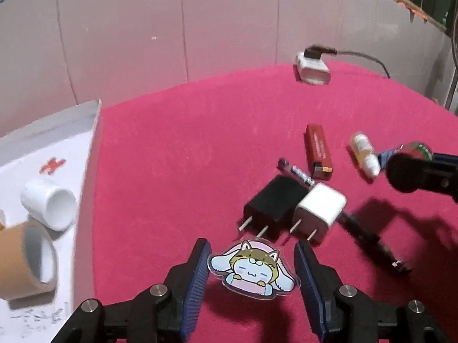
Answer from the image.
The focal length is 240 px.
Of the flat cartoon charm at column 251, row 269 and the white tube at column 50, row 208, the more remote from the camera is the white tube.
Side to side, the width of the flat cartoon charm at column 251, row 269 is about 2.8 centimetres.
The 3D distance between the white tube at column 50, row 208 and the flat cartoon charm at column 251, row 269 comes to 15.4 centimetres.
